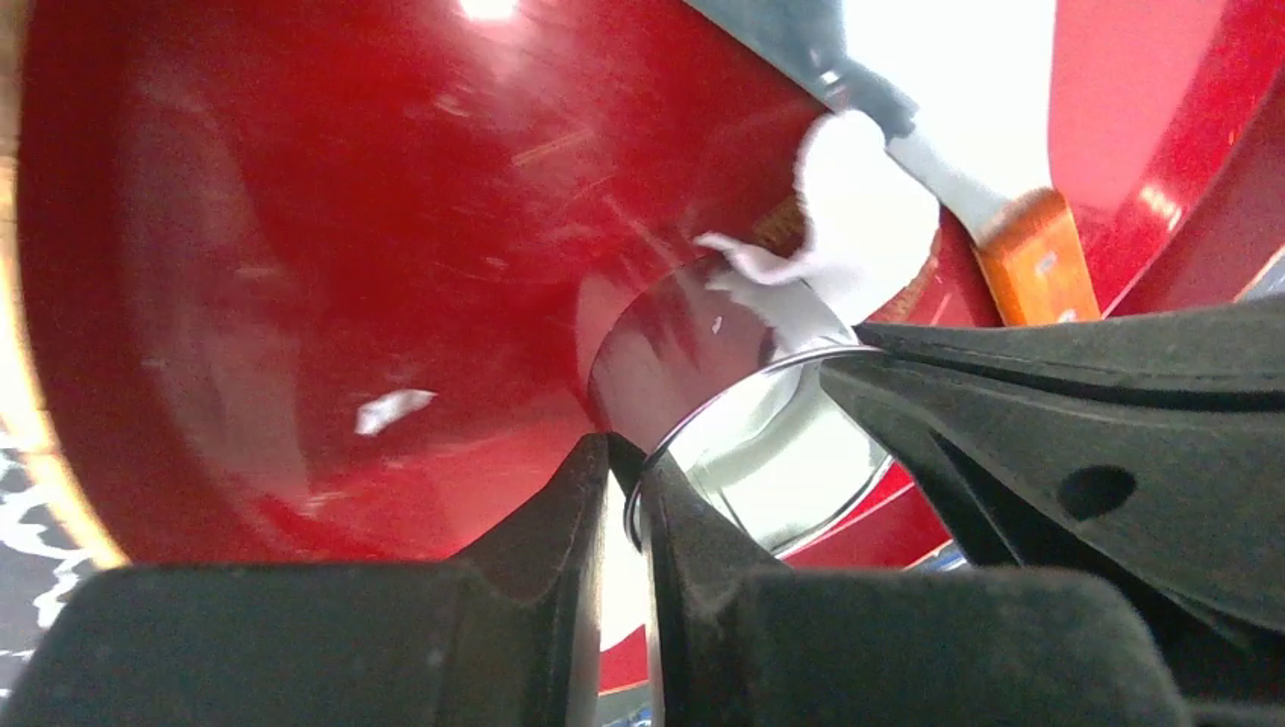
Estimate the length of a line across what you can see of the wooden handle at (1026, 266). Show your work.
Physical size ≈ 2.5 cm
Opposite edges: (986, 279), (1082, 250)
Apparent size = √((1082 - 986)² + (279 - 250)²) = 100 px
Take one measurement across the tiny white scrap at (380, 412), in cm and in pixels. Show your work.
Physical size ≈ 1.6 cm
Opposite edges: (354, 428), (422, 390)
Apparent size = √((422 - 354)² + (428 - 390)²) = 78 px
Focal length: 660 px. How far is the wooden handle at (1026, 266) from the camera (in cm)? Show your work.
Depth = focal length · physical size / apparent size = 660 · 2.5 / 100 = 16.5 cm
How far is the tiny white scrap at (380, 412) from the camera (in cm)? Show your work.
Depth = focal length · physical size / apparent size = 660 · 1.6 / 78 = 13.5 cm
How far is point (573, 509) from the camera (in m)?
0.096
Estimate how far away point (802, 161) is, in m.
0.131
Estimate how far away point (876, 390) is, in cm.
12.8
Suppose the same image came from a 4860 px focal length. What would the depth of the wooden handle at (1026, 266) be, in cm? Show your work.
Depth = focal length · physical size / apparent size = 4860 · 2.5 / 100 = 121.5 cm
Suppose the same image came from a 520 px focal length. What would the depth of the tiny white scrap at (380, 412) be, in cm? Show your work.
Depth = focal length · physical size / apparent size = 520 · 1.6 / 78 = 10.7 cm
